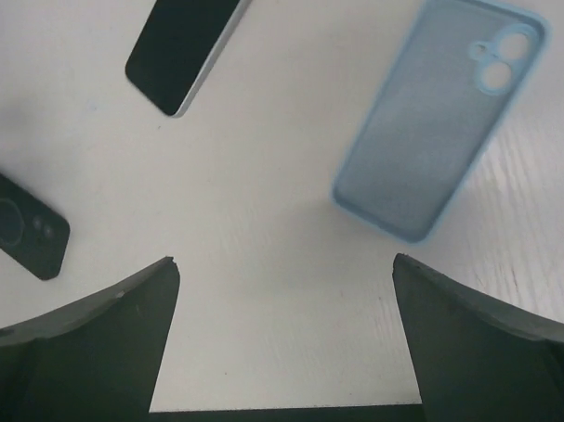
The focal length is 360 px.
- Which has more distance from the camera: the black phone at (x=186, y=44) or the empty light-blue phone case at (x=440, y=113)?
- The black phone
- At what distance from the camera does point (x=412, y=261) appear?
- 13.1 cm
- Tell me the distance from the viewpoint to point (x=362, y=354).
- 26.3 cm
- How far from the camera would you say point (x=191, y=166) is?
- 30.1 cm
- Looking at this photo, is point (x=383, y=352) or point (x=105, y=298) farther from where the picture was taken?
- Point (x=383, y=352)
